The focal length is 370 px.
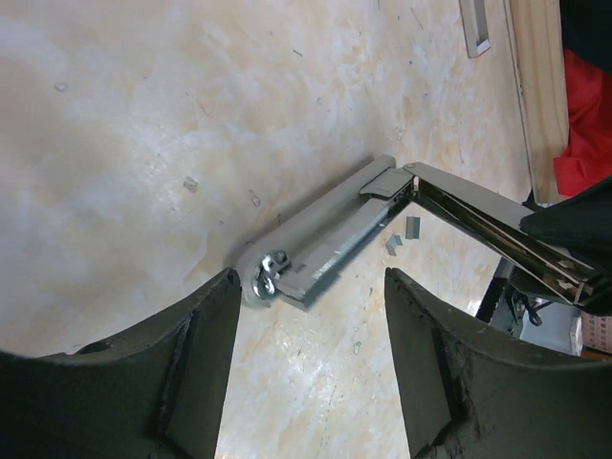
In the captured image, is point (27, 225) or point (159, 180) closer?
point (27, 225)

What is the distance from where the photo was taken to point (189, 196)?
0.578 feet

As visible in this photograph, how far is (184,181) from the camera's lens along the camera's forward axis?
17.4 cm

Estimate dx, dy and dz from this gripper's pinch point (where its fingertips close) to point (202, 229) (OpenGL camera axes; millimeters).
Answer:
(-54, 19, -33)

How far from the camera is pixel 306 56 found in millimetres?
224

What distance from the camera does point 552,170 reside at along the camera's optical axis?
55.0 centimetres

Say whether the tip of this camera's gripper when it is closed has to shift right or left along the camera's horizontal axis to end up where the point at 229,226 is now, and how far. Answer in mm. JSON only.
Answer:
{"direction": "left", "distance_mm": 43}

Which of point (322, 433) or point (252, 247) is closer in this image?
point (252, 247)

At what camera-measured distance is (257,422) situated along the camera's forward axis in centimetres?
21.6

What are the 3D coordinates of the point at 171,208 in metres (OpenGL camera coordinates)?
(-0.064, 0.010, -0.170)

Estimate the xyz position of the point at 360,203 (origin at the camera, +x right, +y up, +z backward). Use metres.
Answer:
(0.033, 0.018, -0.245)

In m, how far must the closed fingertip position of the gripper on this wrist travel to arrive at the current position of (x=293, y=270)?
0.047

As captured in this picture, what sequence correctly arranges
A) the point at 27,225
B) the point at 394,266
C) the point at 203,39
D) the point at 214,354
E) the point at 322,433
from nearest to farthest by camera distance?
1. the point at 214,354
2. the point at 27,225
3. the point at 203,39
4. the point at 322,433
5. the point at 394,266

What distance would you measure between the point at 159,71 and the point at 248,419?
0.186 meters

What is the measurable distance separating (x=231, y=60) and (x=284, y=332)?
6.07 inches

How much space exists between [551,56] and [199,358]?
553 millimetres

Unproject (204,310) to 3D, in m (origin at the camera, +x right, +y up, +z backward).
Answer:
(-0.029, -0.022, -0.102)

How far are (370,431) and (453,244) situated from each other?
0.202 m

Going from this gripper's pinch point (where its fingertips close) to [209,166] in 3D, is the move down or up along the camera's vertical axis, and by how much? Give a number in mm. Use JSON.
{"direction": "up", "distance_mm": 50}

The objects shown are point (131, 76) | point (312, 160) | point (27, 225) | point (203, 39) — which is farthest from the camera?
point (312, 160)

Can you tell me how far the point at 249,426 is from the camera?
0.693 ft

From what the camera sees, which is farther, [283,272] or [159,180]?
[283,272]

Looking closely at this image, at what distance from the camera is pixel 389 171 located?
25.8cm

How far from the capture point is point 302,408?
0.242 metres

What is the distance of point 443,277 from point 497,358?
33.6 centimetres

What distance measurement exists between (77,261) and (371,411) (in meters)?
0.250

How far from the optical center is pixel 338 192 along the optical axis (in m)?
0.236
